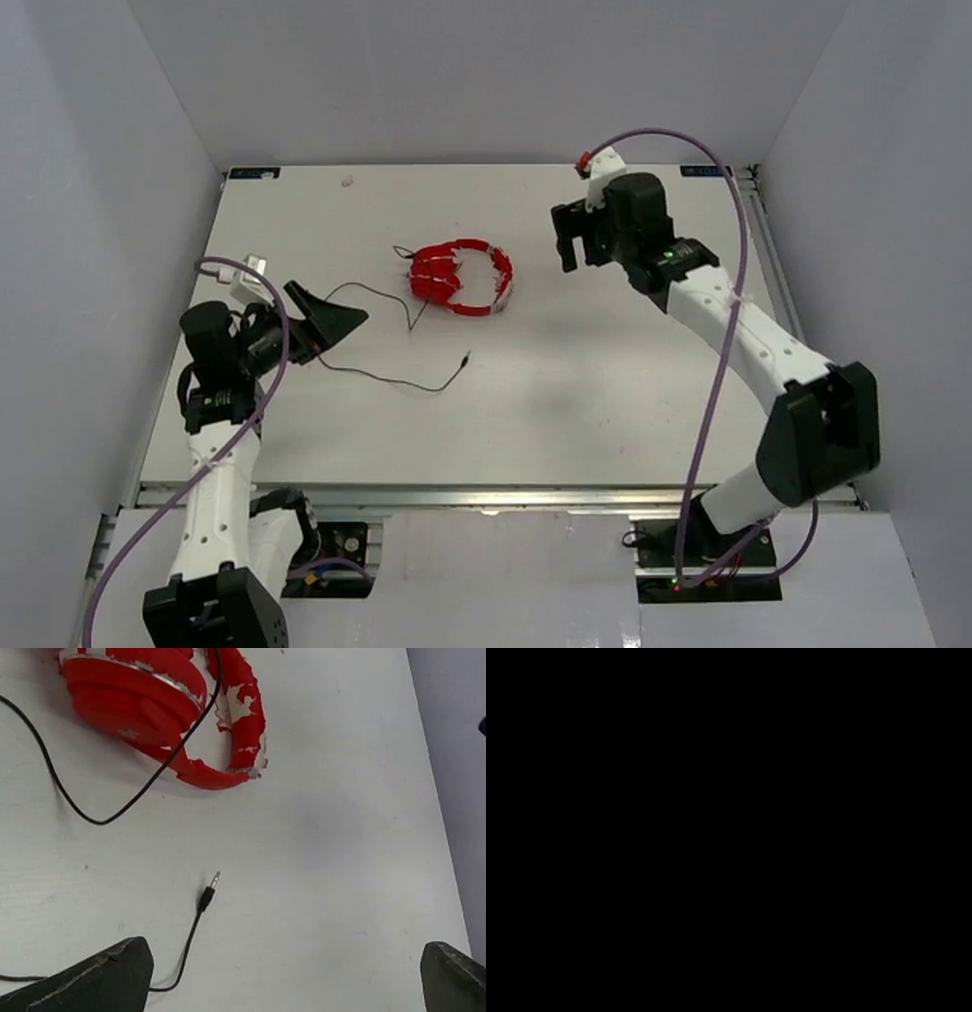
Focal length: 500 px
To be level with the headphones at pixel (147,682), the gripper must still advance 202 mm.
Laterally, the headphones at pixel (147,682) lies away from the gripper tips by 88 mm left.
